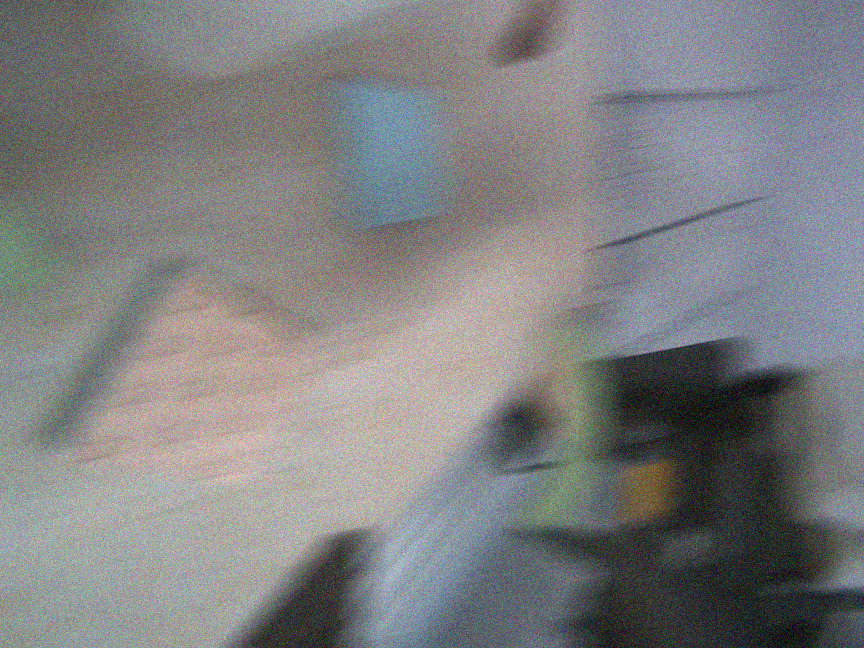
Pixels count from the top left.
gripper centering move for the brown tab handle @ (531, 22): right by 1.0 inches, up by 4.8 inches
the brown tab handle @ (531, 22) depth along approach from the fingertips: 5.4 inches
